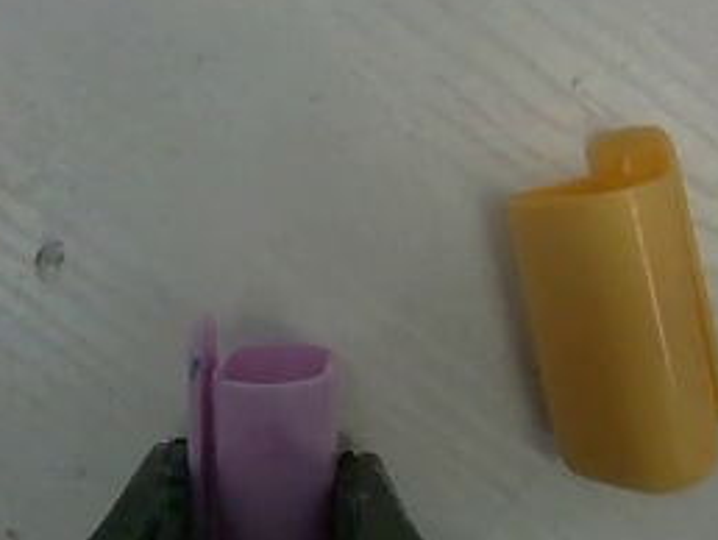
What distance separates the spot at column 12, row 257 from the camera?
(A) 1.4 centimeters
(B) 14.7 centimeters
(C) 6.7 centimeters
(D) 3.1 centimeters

B

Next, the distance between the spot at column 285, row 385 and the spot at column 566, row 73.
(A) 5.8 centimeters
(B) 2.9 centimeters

A

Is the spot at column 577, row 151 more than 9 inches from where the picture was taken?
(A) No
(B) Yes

A

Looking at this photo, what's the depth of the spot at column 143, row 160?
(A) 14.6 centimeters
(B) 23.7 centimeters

A

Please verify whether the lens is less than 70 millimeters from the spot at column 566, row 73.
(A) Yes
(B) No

B

